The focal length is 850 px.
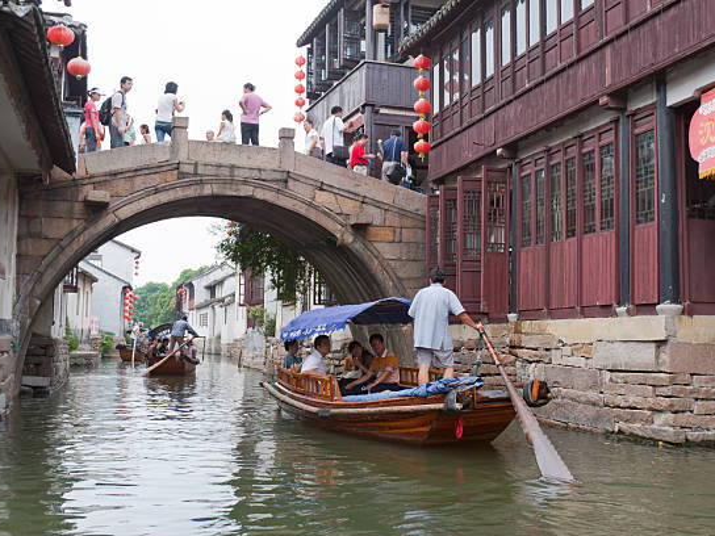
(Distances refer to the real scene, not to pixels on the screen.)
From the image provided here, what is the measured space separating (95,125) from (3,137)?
213 inches

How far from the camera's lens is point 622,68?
980cm

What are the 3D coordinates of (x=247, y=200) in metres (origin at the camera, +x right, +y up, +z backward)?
(-1.87, 1.16, -14.57)

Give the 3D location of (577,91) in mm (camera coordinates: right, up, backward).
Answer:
(2768, 2223, -10710)

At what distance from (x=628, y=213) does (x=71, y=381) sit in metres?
15.2

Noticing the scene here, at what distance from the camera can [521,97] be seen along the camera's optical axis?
39.9 ft

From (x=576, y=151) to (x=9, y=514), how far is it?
7.98 m

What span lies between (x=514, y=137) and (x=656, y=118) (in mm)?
2992

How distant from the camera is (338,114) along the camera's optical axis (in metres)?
16.9

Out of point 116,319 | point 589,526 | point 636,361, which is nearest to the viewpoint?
point 589,526

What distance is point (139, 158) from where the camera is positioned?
44.7 feet

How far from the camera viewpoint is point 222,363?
3792 centimetres

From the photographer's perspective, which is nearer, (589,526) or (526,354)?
(589,526)

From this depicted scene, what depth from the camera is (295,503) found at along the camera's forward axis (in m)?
6.08

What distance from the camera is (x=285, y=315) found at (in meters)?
27.7

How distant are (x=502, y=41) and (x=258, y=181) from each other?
14.9ft

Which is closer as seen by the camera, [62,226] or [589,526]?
[589,526]

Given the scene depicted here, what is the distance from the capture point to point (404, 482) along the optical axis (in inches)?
273

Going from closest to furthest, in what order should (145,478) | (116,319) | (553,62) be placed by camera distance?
1. (145,478)
2. (553,62)
3. (116,319)

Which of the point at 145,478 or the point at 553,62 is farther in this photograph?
the point at 553,62

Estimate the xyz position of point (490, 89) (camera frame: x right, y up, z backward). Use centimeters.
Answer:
(208, 277, -1327)

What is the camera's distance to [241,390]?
19039 millimetres

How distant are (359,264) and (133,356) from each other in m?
18.1
